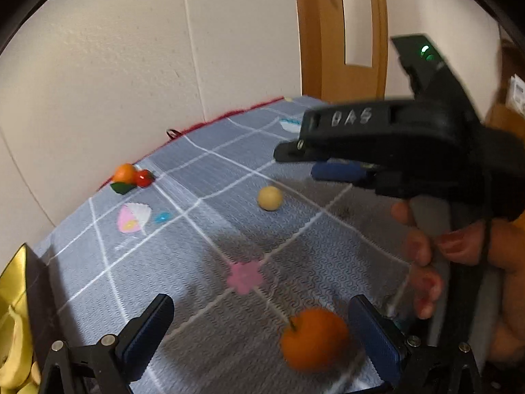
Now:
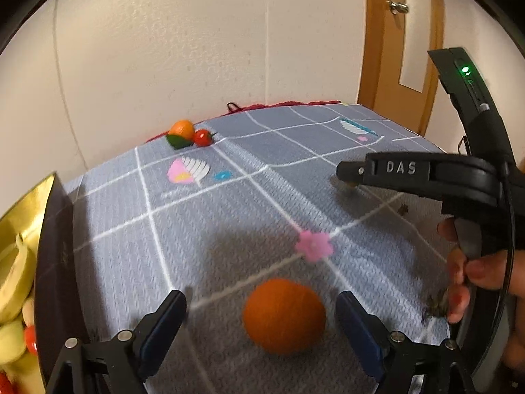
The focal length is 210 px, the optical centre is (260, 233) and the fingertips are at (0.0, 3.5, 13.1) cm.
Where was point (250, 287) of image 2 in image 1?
[192, 326]
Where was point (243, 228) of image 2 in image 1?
[181, 271]
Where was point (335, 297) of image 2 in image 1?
[266, 326]
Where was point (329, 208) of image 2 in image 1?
[260, 232]
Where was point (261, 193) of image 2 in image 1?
[196, 231]
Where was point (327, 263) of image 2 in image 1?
[257, 293]
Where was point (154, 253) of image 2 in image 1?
[117, 307]
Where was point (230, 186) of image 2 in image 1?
[169, 227]
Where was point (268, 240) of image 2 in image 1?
[202, 280]
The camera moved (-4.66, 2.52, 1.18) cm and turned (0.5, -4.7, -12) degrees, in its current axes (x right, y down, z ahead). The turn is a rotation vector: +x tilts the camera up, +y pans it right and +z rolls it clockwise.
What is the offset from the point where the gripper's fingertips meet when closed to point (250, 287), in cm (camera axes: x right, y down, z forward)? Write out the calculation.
Match in image 1: (192, 326)
Lens distortion: too large to triangulate
Depth by eye ≈ 13.2 cm
Right of the camera = (x - centre x) × depth / focal length = (250 - 260) × 13.2 / 210 = -0.6 cm
Down from the camera = (y - centre y) × depth / focal length = (287 - 233) × 13.2 / 210 = 3.4 cm
Offset = (right, down, depth) - fingertips = (-0.6, 3.4, 13.2) - (0.0, 3.5, 13.1) = (-0.6, -0.1, 0.1) cm
Between the fingers? yes
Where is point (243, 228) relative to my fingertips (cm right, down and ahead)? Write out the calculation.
Match in image 1: (181, 271)
Lens distortion: too large to triangulate
Depth by eye ≈ 16.6 cm
Right of the camera = (x - centre x) × depth / focal length = (243 - 260) × 16.6 / 210 = -1.3 cm
Down from the camera = (y - centre y) × depth / focal length = (228 - 233) × 16.6 / 210 = -0.4 cm
Offset = (right, down, depth) - fingertips = (-1.3, -0.4, 16.6) - (0.0, 3.5, 13.1) = (-1.3, -3.9, 3.5) cm
Between the fingers? no
